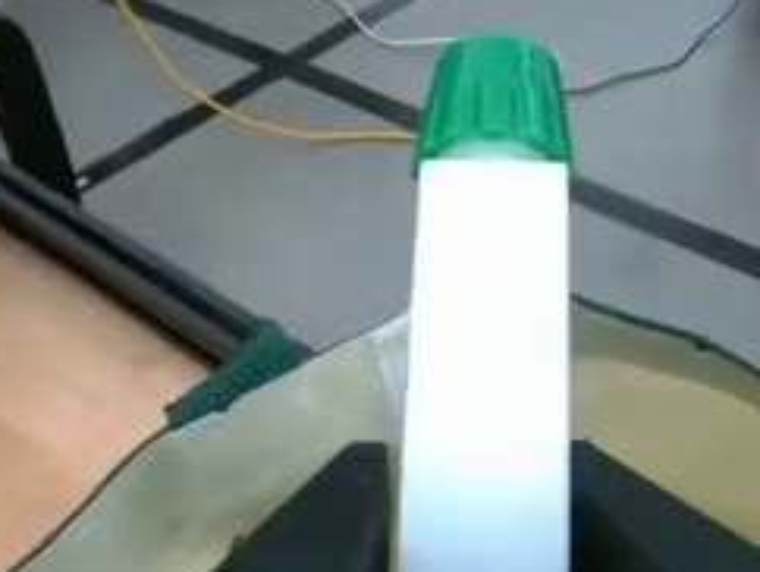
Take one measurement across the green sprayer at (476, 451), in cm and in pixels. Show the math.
Physical size: about 1.5 cm
Endpoints: (399, 450), (569, 453)
Size in the image = sqrt((569 - 399)^2 + (453 - 450)^2) = 170 px
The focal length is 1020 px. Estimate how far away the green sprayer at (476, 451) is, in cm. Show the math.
Distance = focal length * physical size / size in the image = 1020 * 1.5 / 170 = 9.0 cm
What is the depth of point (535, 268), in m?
0.092
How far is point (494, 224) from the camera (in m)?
0.094
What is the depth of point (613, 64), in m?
2.112
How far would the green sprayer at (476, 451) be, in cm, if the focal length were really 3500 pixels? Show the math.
Distance = focal length * physical size / size in the image = 3500 * 1.5 / 170 = 30.9 cm
